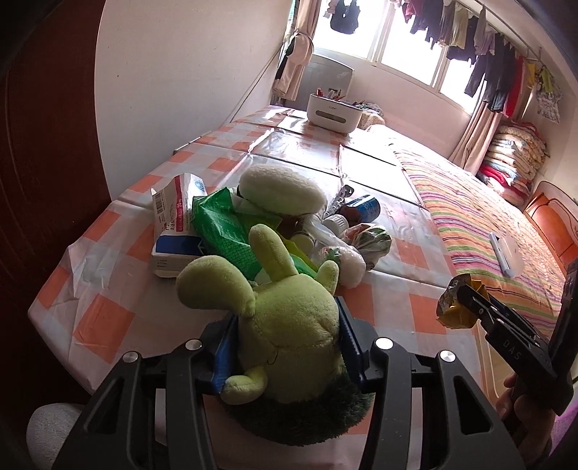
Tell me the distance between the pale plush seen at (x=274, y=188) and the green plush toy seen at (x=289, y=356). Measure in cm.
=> 17.3 cm.
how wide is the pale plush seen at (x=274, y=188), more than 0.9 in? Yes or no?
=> Yes.
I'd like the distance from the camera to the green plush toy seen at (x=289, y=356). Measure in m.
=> 0.083 m.
